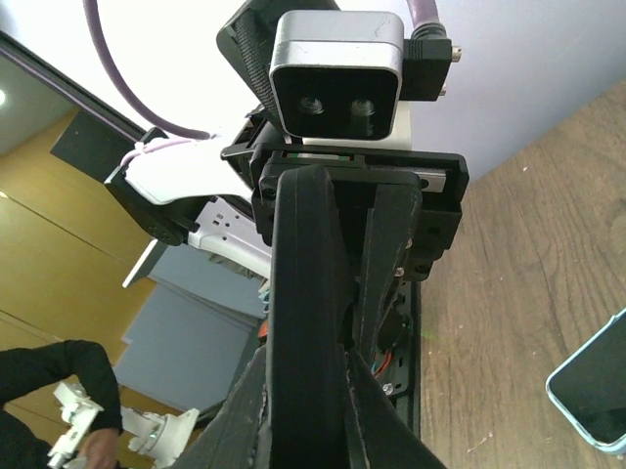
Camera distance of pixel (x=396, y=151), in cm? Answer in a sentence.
The distance between the lens and pixel (x=396, y=151) is 17.9 centimeters.
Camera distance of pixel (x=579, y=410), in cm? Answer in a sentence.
The distance between the lens and pixel (x=579, y=410) is 31.3 centimeters.
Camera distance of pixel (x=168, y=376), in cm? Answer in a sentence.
The distance between the lens and pixel (x=168, y=376) is 339.6 centimeters.
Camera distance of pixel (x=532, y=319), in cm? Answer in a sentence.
The distance between the lens and pixel (x=532, y=319) is 41.0 centimeters.
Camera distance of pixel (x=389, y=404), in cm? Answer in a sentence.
The distance between the lens and pixel (x=389, y=404) is 6.5 centimeters.
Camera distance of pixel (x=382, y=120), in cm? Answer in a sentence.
The distance between the lens and pixel (x=382, y=120) is 13.9 centimeters.
